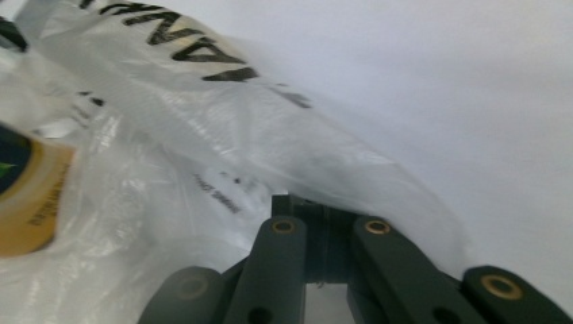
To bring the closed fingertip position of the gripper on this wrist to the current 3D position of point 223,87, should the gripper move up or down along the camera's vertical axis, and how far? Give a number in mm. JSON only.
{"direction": "up", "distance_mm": 39}

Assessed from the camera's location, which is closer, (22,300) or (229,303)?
(229,303)

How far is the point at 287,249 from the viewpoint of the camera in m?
0.062

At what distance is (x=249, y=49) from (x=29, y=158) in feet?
0.417

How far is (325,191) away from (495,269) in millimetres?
50

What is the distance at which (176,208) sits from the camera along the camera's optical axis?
127 mm

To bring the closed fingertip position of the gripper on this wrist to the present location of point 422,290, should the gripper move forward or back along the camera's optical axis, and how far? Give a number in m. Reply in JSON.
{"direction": "back", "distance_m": 0.063}

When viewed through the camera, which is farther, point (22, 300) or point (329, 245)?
point (22, 300)

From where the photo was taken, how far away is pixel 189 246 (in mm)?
116

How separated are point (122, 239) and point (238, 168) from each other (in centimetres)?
6.3

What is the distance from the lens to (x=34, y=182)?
136 millimetres

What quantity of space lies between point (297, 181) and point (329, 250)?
0.029 m

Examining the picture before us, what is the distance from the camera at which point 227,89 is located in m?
0.127

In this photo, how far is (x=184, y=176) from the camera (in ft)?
0.432

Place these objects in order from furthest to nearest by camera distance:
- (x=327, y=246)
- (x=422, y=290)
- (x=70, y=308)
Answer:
1. (x=70, y=308)
2. (x=327, y=246)
3. (x=422, y=290)

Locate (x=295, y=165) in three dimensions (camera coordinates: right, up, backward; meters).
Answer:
(0.003, -0.001, -0.103)

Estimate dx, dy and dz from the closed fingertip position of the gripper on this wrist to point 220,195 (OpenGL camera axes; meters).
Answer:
(-0.035, -0.007, -0.005)

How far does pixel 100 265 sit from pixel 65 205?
0.123 ft

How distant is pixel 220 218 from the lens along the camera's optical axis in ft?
0.384

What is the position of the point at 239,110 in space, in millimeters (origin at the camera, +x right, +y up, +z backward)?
(-19, 21, -121)

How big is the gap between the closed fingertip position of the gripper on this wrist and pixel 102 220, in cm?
9.6

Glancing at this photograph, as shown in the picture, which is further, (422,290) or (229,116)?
(229,116)

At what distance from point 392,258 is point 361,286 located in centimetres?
1.3

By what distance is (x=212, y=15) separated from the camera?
0.208 metres

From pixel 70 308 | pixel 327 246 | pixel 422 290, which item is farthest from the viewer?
pixel 70 308

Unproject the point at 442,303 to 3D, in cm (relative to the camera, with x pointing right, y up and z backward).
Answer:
(2.5, -2.3, -4.7)

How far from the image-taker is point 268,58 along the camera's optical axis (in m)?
0.172
